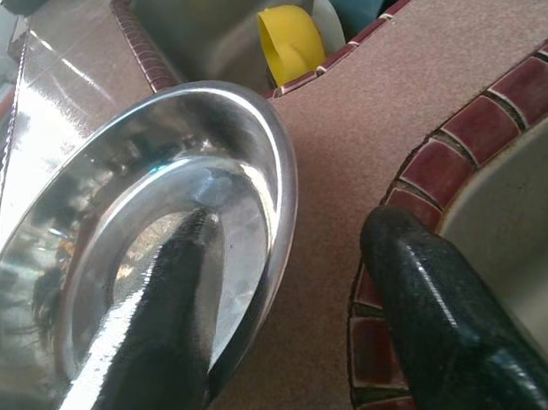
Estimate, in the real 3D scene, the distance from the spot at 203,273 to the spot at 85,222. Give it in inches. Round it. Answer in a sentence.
The actual distance between the spot at 203,273 and the spot at 85,222 is close to 5 inches.
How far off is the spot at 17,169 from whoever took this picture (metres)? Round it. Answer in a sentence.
From where the picture was taken, the spot at 17,169 is about 0.28 metres away.
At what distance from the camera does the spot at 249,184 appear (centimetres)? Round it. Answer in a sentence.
Looking through the camera, the spot at 249,184 is about 15 centimetres away.
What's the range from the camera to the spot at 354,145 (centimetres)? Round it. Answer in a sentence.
The camera sees the spot at 354,145 at a depth of 13 centimetres.
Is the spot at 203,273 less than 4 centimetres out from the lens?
nope
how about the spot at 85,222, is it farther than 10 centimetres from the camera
yep
